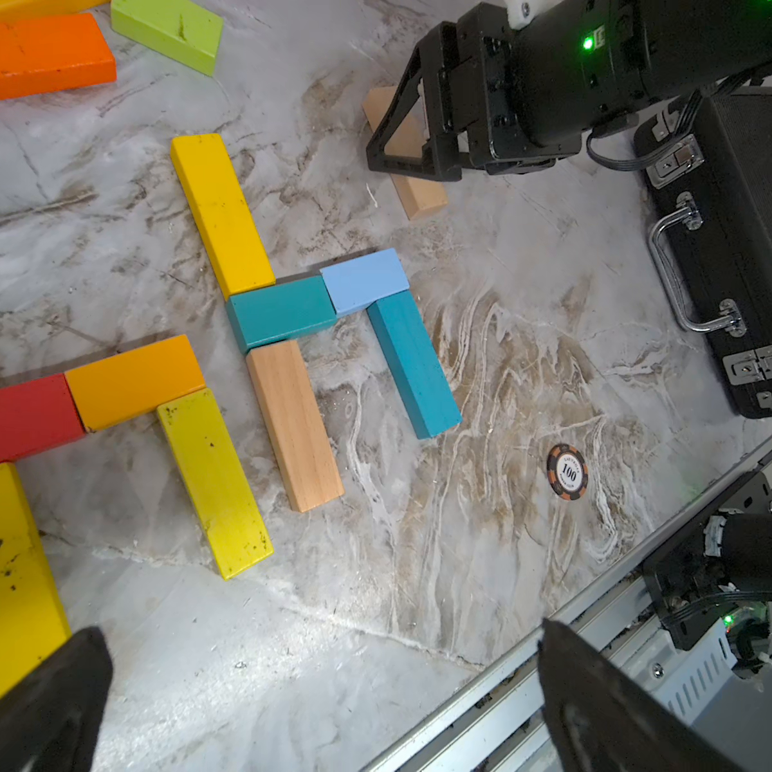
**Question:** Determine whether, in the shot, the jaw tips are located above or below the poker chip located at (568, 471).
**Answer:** below

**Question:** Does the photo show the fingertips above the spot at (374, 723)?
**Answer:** yes

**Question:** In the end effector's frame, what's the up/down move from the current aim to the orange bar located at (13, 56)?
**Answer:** up 0.136 metres

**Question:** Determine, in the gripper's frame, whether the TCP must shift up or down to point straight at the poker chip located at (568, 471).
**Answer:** down

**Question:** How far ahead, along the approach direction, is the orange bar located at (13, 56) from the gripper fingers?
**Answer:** about 0.212 metres

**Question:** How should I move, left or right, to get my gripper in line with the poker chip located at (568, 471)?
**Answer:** right

